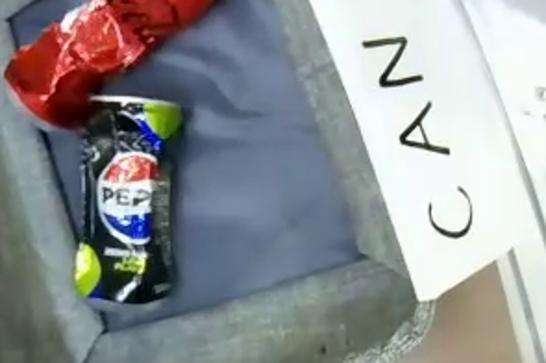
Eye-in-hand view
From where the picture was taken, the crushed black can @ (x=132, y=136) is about 34.3 cm away.
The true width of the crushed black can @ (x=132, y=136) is 4.5 cm.
